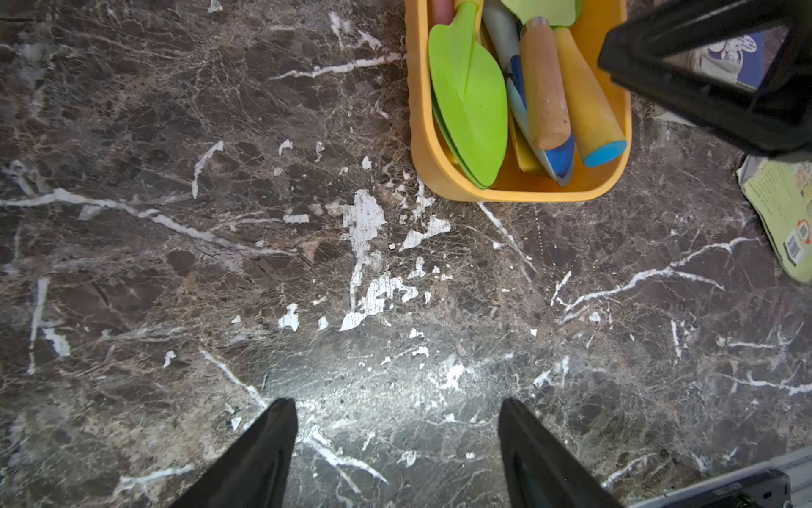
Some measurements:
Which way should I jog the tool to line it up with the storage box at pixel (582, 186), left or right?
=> right
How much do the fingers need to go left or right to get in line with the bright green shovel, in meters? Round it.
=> 0.05 m to the right
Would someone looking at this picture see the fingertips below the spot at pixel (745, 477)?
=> no
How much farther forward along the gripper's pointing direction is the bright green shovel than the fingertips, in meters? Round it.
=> 0.16 m
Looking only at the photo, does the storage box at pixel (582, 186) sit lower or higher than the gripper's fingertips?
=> higher
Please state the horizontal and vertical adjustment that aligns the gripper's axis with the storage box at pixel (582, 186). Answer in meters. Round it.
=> 0.14 m to the right / 0.03 m up
